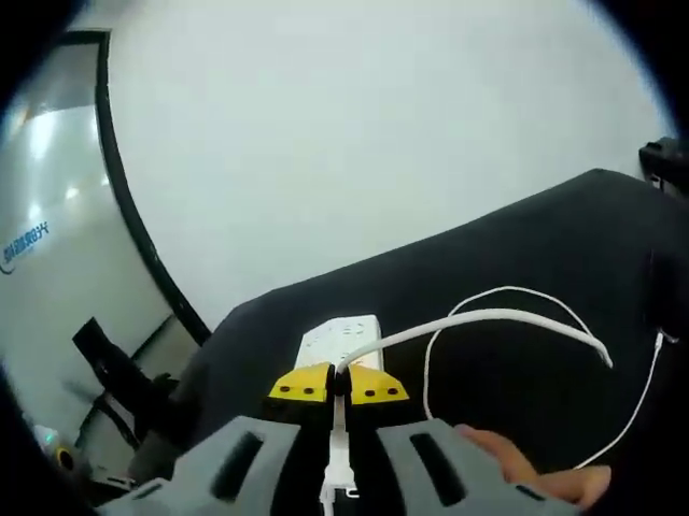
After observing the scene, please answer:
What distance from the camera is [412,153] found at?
1.289ft

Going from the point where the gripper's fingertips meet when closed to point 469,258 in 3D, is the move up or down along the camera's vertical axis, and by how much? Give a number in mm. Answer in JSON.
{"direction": "up", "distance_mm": 54}

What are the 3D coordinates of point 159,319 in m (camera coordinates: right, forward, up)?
(-0.588, 0.533, -0.199)

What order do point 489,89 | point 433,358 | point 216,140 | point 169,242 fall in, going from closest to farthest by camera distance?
point 433,358, point 489,89, point 216,140, point 169,242

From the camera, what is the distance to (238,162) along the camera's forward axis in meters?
0.43

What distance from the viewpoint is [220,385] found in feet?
0.95

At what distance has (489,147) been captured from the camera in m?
0.36

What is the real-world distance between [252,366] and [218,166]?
42.8 cm

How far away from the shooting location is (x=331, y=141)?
1.313ft

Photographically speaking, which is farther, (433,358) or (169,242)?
(169,242)

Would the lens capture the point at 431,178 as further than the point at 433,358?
Yes

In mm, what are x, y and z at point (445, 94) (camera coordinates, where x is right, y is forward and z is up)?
(199, 327, 321)

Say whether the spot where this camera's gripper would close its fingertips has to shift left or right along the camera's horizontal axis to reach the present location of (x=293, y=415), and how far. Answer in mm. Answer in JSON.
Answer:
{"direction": "left", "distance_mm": 28}

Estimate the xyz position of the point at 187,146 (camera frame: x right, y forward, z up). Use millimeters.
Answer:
(-386, 417, 275)

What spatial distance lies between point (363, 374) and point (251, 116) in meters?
0.50

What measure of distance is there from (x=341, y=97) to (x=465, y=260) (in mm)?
370

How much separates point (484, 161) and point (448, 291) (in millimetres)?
303

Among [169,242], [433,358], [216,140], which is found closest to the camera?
[433,358]

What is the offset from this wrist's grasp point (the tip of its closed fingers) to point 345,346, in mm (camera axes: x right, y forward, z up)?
(-10, 104, -40)

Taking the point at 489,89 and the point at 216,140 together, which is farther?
the point at 216,140

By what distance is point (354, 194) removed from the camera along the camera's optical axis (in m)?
0.44

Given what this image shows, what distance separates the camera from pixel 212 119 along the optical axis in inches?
15.26

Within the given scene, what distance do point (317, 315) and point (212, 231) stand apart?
35.7 cm

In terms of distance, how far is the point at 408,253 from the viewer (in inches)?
16.95

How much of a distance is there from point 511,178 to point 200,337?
101.0 centimetres

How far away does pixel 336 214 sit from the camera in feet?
1.52

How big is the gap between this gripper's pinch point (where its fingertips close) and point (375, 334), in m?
0.12
